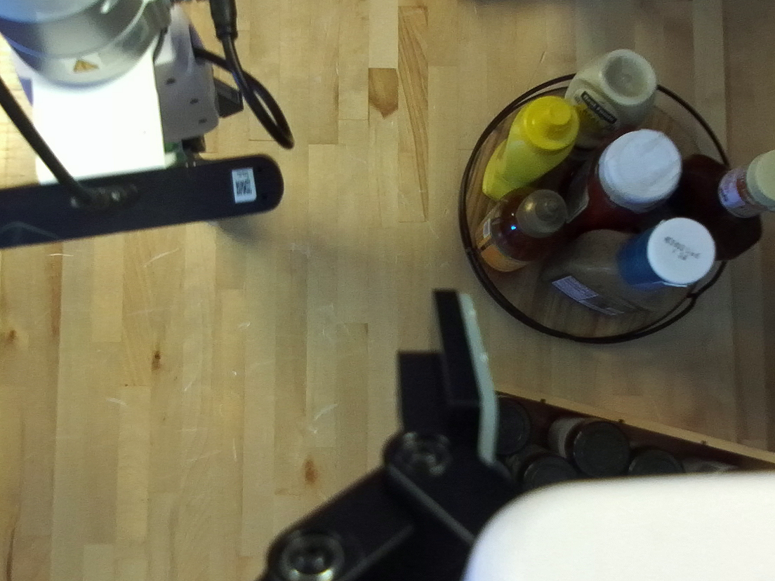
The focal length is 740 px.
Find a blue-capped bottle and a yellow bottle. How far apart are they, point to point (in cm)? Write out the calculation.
Blue-capped bottle: at (623, 274), depth ≈ 51.2 cm
Yellow bottle: at (543, 129), depth ≈ 52.3 cm
Offset in the image plane ≈ 11.6 cm
Depth offset = 52.3 − 51.2 = 1.1 cm
Distance = √(offset in the image plane² + depth offset²) = √(11.6² + 1.1²) = 11.7 cm
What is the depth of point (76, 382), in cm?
67.3
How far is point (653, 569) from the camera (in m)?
0.080
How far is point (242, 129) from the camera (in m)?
0.691
